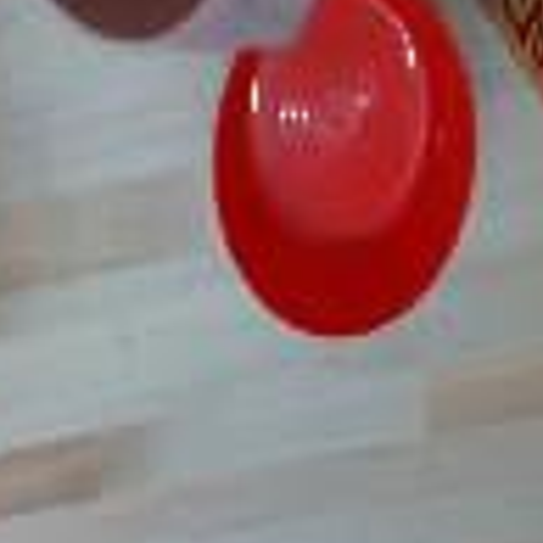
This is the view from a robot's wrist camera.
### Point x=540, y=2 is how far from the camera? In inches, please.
9.4 inches.

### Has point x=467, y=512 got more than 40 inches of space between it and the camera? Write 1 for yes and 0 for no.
0

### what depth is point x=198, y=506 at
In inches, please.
15.7 inches.

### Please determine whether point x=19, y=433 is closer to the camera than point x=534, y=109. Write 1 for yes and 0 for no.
0

